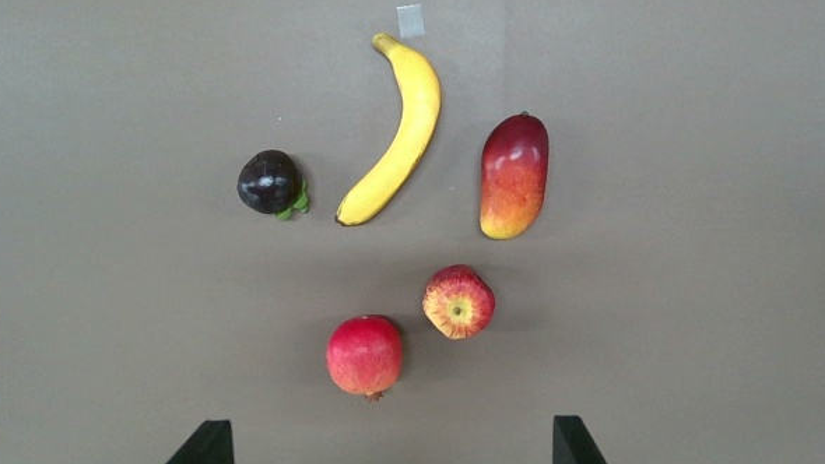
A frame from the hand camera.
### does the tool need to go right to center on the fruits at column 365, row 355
no

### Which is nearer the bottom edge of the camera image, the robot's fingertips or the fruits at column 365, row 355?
the robot's fingertips

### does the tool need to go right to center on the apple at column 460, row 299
yes

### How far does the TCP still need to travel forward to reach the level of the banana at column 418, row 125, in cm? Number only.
35.6

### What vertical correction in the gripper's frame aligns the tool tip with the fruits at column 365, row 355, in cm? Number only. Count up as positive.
-9.5

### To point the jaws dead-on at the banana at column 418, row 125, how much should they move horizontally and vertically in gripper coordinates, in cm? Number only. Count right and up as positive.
-0.2, 12.6

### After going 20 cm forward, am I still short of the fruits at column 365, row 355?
yes

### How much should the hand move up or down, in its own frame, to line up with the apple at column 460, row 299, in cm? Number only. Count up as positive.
-3.9

